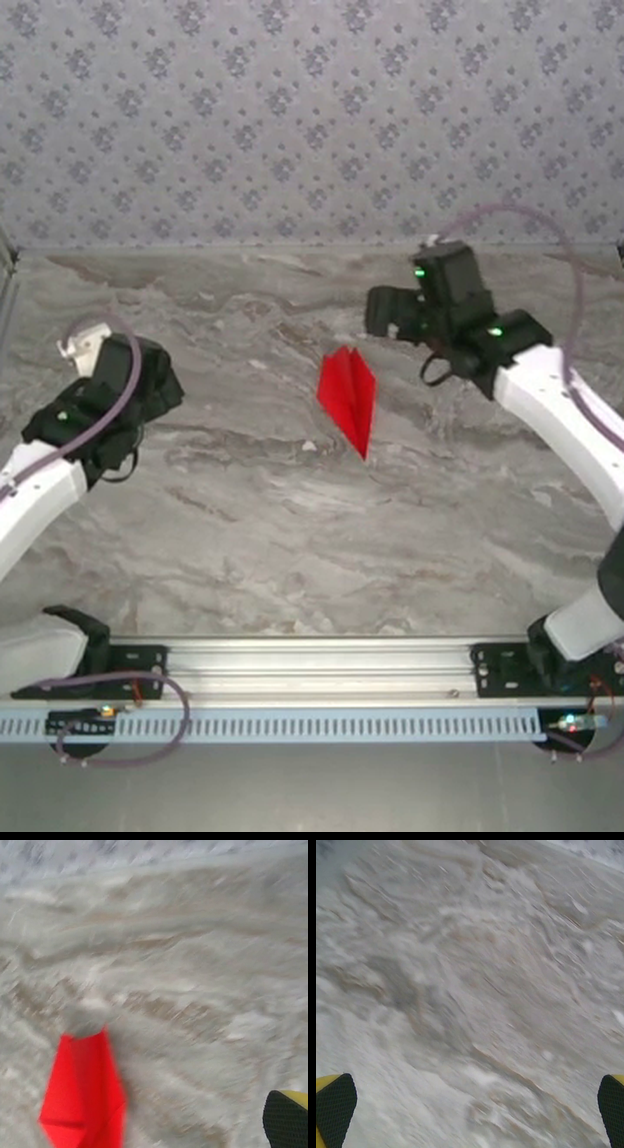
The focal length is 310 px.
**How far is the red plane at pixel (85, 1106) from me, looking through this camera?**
310 millimeters.

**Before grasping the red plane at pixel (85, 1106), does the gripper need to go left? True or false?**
True.

